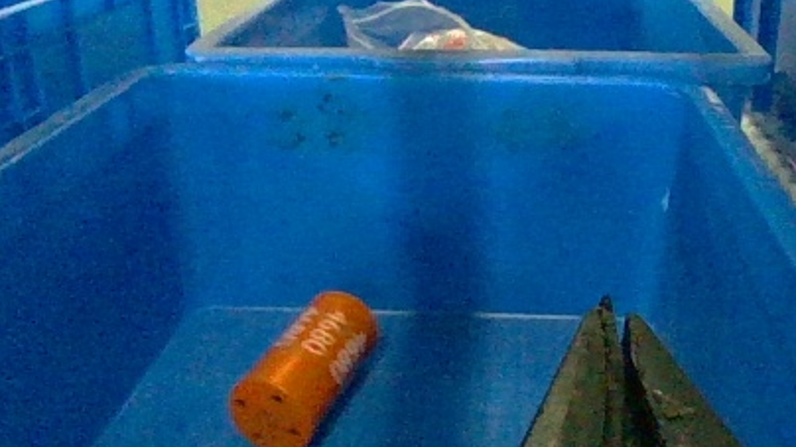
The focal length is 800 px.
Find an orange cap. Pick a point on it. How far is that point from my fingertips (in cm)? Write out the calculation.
Where the fingertips would meet: pixel (586, 334), depth ≈ 10.1 cm
Orange cap: pixel (304, 371), depth ≈ 39.6 cm
Ahead = object depth − fingertip depth = 39.6 − 10.1 = 29.5 cm
Right of the fingertips ≈ -11.5 cm
Down from the fingertips ≈ 8.5 cm
Distance = √(ahead² + right² + down²) = √(29.5² + (-11.5)² + 8.5²) = 32.8 cm
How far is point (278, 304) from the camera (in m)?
0.497
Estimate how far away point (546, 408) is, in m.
0.080
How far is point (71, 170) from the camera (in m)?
0.367
